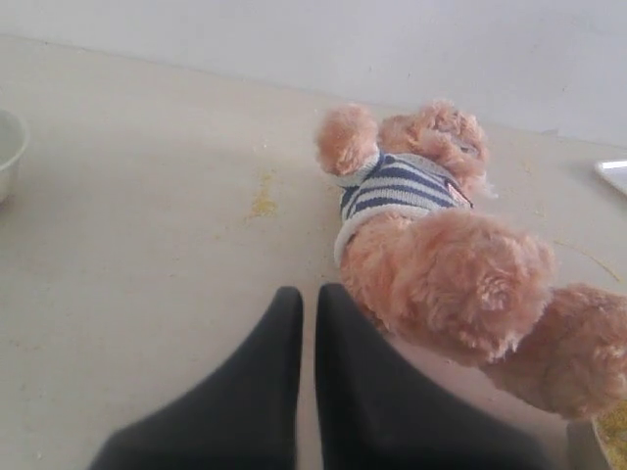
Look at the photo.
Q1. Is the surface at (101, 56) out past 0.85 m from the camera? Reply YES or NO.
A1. NO.

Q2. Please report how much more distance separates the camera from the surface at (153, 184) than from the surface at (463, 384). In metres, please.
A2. Around 0.124 m, I think.

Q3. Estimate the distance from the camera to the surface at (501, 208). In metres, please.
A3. 0.507 m or so.

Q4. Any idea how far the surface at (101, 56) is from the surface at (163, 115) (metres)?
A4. It comes to 0.190 m.

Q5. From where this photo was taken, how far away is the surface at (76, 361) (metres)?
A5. 0.286 m from the camera.

